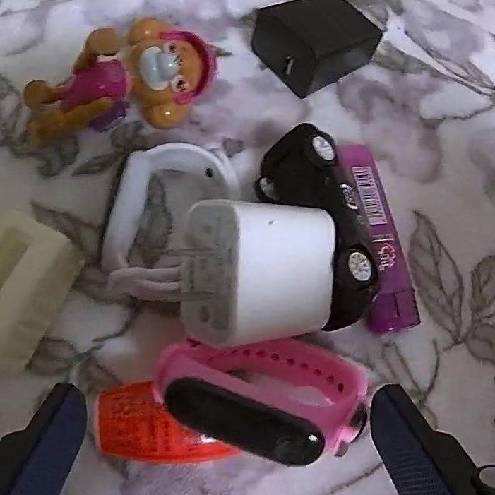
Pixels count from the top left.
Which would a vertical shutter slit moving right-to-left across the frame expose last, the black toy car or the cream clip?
the cream clip
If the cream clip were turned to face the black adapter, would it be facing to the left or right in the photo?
right
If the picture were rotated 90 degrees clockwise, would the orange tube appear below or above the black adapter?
above
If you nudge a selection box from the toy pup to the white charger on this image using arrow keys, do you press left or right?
right
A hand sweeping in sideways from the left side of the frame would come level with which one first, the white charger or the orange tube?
the orange tube
